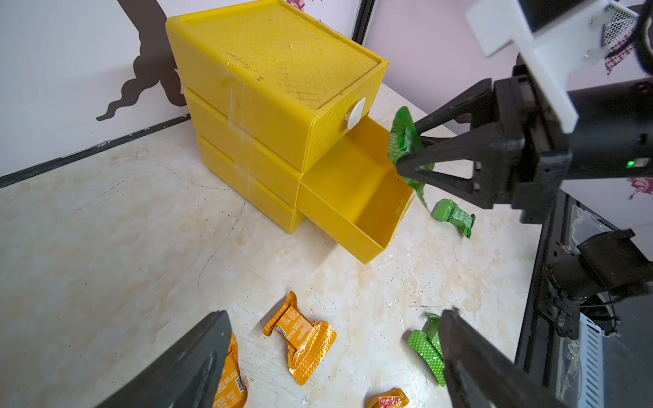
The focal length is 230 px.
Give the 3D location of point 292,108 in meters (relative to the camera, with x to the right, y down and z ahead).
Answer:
(-0.034, -0.076, 0.212)

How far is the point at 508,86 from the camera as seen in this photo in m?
0.167

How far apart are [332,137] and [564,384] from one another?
494 millimetres

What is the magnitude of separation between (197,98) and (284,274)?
25.5 centimetres

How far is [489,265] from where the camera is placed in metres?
0.442

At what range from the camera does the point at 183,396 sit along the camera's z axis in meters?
0.076

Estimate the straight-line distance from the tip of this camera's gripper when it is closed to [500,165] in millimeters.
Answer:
144

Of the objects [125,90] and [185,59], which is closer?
[185,59]

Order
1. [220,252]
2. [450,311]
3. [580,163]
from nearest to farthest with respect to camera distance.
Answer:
[450,311] → [580,163] → [220,252]

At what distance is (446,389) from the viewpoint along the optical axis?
311 millimetres

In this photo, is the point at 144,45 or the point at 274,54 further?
the point at 144,45

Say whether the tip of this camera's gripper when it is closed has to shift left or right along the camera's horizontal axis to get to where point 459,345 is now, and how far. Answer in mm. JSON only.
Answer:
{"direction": "right", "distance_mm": 46}

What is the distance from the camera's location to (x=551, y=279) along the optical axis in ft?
1.425

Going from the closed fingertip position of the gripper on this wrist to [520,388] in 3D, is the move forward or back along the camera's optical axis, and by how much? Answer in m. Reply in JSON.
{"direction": "back", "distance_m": 0.037}

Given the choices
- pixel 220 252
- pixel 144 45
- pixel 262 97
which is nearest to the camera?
pixel 262 97

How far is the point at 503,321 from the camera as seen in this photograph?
0.386m

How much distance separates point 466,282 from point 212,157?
0.482 m

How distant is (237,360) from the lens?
268mm

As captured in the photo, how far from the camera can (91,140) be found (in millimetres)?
401

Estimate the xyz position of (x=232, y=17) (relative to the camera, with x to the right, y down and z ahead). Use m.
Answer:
(-0.121, -0.208, 0.284)

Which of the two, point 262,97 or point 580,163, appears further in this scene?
point 262,97

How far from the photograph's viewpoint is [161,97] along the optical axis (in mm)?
453

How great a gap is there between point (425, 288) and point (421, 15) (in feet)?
2.353

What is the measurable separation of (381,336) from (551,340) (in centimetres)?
30.5

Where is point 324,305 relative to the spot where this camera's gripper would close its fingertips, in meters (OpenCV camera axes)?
(-0.006, 0.101, 0.240)

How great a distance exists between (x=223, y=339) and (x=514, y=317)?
494 mm

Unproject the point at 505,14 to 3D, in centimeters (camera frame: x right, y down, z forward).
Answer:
(8.5, -8.1, 10.9)
